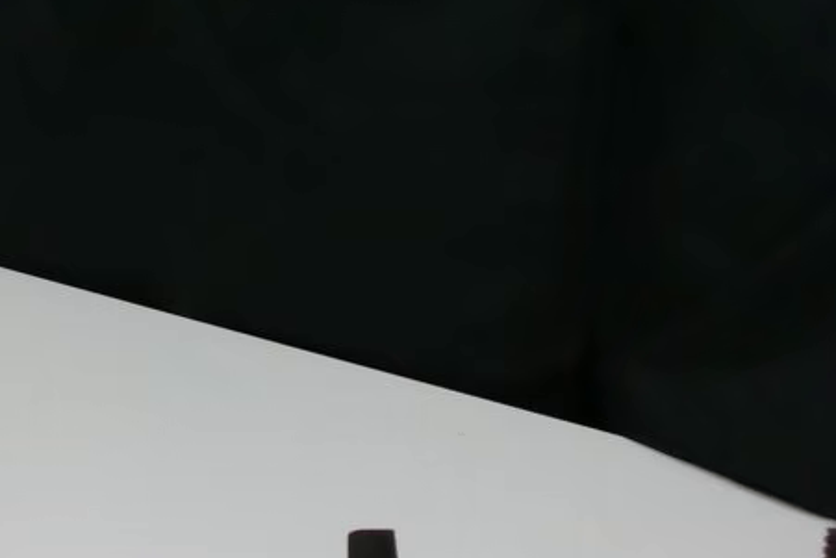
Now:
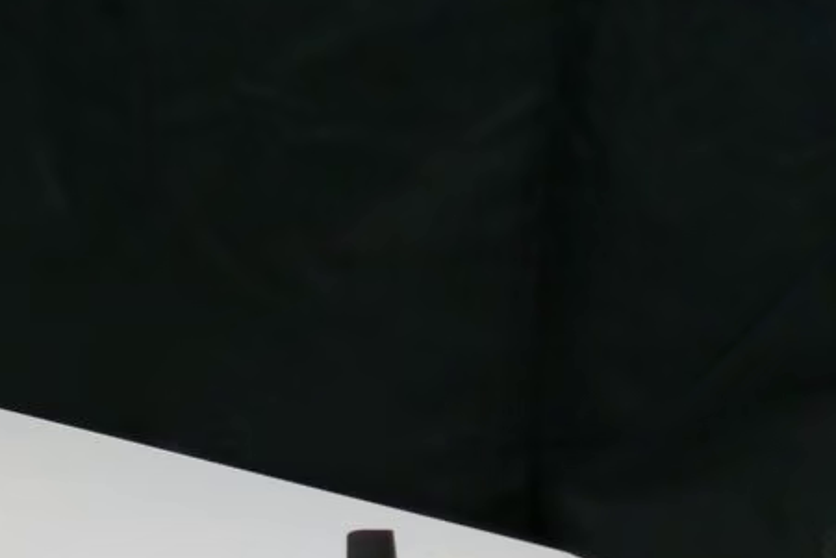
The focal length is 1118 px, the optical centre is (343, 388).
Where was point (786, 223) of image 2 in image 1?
out of view
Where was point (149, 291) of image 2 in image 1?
[142, 125]
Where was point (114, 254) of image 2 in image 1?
[100, 80]
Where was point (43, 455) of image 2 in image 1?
[27, 314]
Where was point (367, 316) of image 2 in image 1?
[395, 153]
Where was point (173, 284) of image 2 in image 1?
[169, 115]
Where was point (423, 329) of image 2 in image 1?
[461, 168]
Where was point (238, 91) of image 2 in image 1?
out of view
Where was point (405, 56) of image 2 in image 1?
out of view
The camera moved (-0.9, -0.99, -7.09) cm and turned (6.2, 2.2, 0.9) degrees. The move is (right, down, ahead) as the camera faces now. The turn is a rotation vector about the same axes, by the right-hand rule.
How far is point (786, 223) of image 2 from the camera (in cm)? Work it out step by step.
Match in image 1: out of view, so can't triangulate
Estimated depth ≈ 39.6 cm
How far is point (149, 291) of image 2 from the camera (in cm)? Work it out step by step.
Match in image 1: (142, 125)
Lens distortion: small
Corrected for the turn = (142, 125) rotated by (-6.2, -2.2, -0.9) degrees = (98, 252)
Disparity in x = 98 - 149 = -51 px
Pixels from centre = 98 - 343 = -245 px
Depth = (focal length × move right - pixels from centre × move ahead) / disparity = (1118 × (-0.9) - (-245) × (-7.09)) / (-51) = (-1006.2 - 1737.05) / (-51) = -2743.25 / (-51) = 53.8 cm
